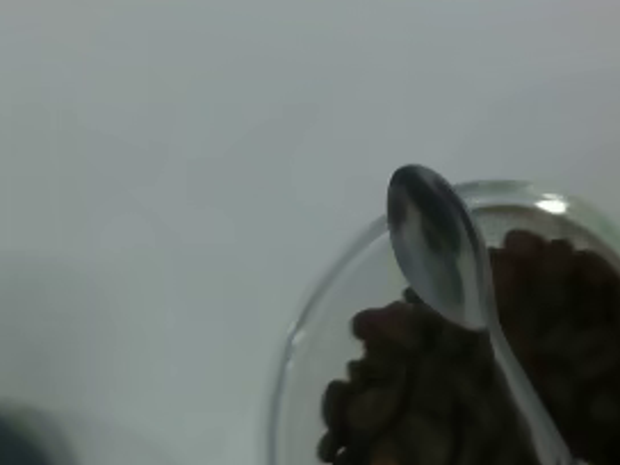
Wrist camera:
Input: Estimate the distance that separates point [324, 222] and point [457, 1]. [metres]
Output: 0.067 metres
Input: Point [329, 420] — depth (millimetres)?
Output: 276 millimetres
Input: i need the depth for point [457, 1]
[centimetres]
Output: 38.2 centimetres
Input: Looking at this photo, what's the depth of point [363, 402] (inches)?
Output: 10.7 inches
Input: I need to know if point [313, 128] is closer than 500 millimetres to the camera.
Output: Yep
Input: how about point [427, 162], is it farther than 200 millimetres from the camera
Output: Yep
